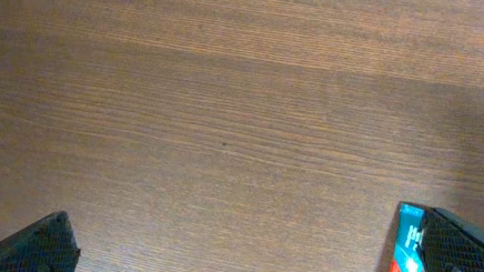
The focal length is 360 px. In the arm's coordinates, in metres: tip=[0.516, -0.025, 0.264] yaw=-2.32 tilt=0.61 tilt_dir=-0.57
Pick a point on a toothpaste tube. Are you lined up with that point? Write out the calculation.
Toothpaste tube: pixel (407, 265)
Going straight down, the gripper lands at: (282, 174)
Error right in the picture ≈ 0.114 m
Error up in the picture ≈ -0.078 m
Picture right, in the arm's axes = (cos(yaw), sin(yaw)) = (cos(-2.32), sin(-2.32)) = (-0.681, -0.732)
Picture up, in the arm's axes = (-sin(yaw), cos(yaw)) = (0.732, -0.681)
Move = error right × picture right + error up × picture up = 0.114 × (-0.681, -0.732) + (-0.078) × (0.732, -0.681) = (-0.135, -0.030) m
Target = tip + move = (0.516, -0.025) + (-0.135, -0.030) = (0.381, -0.055) m
Length of the move = √((-0.135)² + (-0.030)²) = 0.138 m
Lined up (within 0.02 m)? 0.138 ≥ 0.02, so no
